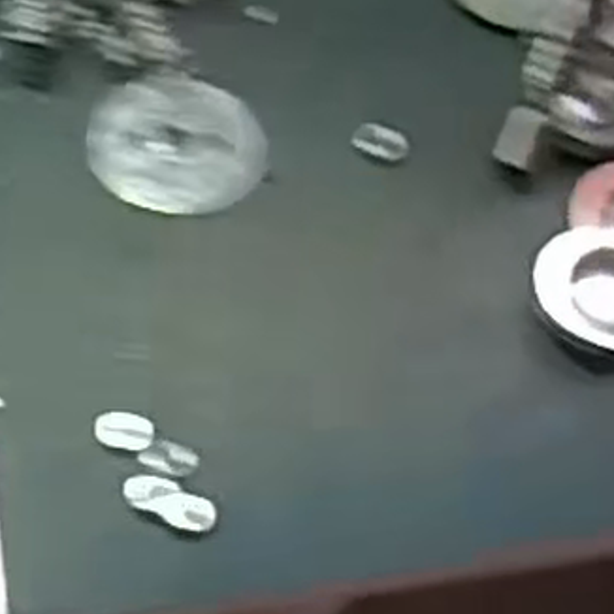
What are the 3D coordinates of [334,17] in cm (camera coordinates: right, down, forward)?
(0.8, -9.1, 45.7)

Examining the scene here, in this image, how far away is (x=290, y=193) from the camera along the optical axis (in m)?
0.425

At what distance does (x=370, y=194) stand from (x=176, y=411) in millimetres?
90

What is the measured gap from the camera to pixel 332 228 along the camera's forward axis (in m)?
0.419

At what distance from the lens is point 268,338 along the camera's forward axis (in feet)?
1.314

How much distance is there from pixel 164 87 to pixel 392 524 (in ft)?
0.496

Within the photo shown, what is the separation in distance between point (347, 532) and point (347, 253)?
0.082 m

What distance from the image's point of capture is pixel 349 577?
378 millimetres

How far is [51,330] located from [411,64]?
5.59 inches

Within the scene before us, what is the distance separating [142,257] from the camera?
41.0 cm

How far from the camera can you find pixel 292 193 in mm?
425

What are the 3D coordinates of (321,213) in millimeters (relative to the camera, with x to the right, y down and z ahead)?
(4, -27, 422)

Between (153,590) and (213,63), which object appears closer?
(153,590)

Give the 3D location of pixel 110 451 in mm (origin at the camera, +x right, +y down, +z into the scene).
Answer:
(-52, 38, 377)

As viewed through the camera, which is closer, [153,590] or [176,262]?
[153,590]

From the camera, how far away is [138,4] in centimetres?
44.0

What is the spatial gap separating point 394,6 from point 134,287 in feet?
0.426

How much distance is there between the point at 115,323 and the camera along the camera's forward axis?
0.400 meters

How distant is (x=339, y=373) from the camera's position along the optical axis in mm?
396

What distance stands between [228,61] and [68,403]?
0.125m
